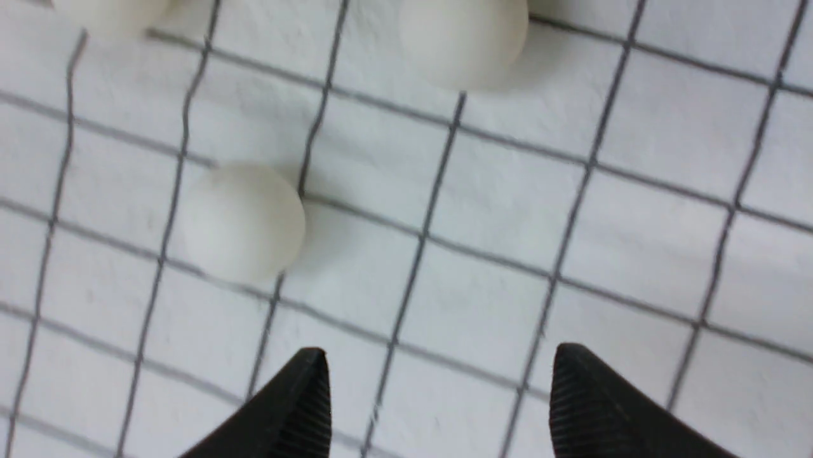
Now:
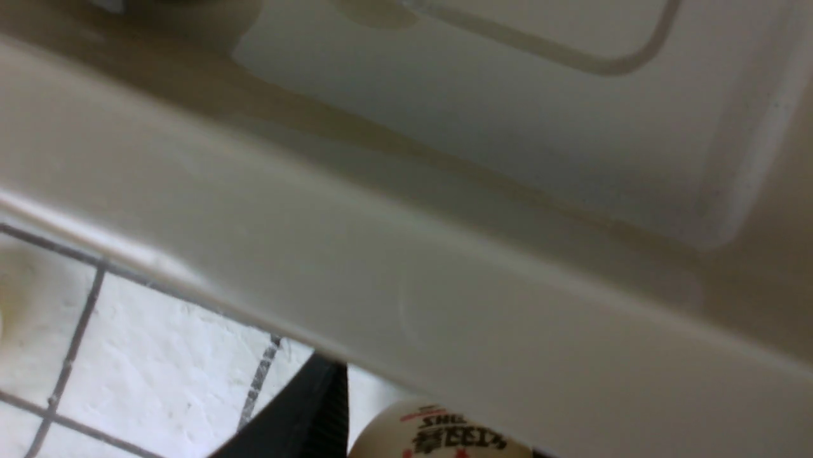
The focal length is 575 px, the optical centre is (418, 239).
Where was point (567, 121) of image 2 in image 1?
out of view
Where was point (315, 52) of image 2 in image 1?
out of view
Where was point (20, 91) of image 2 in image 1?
out of view
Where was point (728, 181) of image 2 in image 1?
out of view
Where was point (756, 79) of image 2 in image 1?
out of view
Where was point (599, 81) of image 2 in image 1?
out of view
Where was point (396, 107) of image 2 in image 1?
out of view
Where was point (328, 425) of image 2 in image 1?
on the gripper
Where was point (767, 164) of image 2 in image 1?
out of view
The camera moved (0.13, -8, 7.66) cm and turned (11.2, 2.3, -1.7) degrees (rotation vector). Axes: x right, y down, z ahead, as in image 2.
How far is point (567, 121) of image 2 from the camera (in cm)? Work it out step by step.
Same point in image 1: out of view, so can't triangulate
Depth ≈ 13.7 cm
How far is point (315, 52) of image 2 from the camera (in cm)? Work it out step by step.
Same point in image 1: out of view, so can't triangulate
Depth ≈ 14.2 cm
